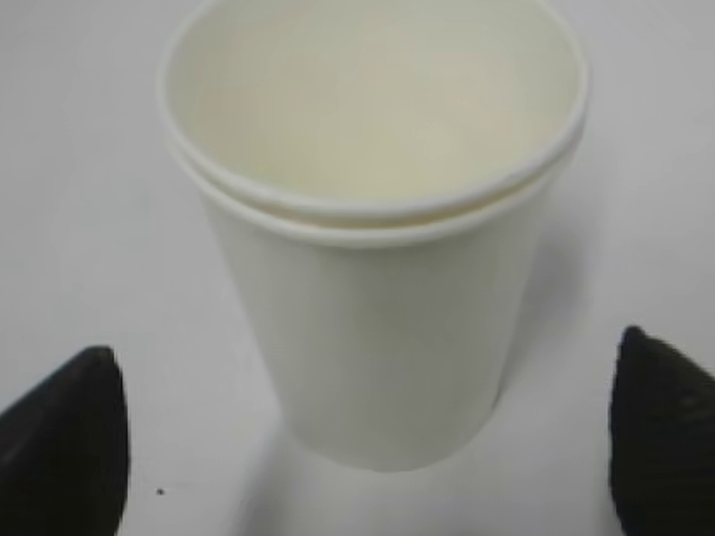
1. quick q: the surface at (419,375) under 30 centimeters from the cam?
Yes
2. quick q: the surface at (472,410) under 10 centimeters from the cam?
No
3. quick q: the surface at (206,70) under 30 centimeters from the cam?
Yes
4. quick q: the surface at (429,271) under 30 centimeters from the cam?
Yes
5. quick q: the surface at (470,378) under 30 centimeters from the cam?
Yes
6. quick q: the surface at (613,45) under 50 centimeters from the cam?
Yes
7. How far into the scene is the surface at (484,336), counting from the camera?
~16.0 centimeters
